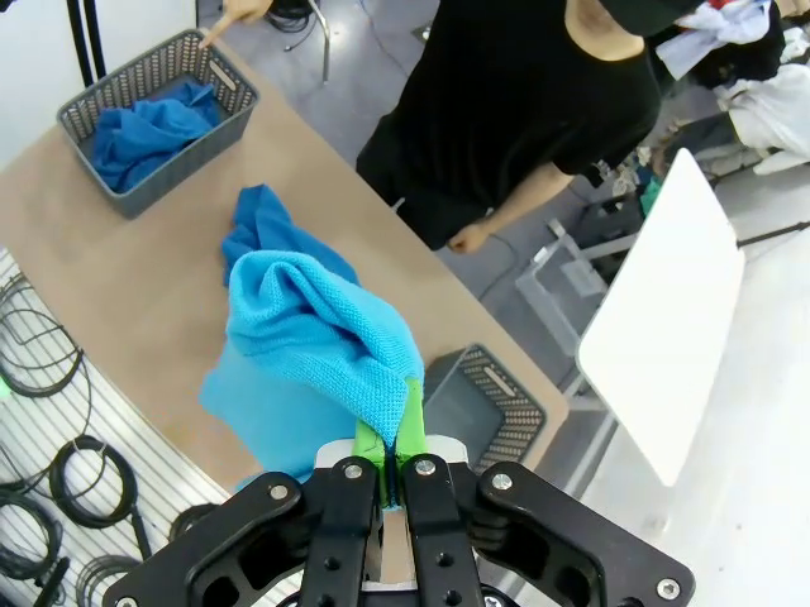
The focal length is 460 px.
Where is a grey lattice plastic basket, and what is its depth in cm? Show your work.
Location: (476, 405)
Edge pixels: (430, 364), (522, 456)
Size in the image = √((522 - 430)² + (456 - 364)²) = 130 px
Physical size ≈ 25.7 cm
Depth = focal length · physical size / size in the image = 460 · 25.7 / 130 = 90.9 cm
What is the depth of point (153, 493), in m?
0.732
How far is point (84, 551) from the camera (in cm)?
63.2
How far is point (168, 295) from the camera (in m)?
0.698
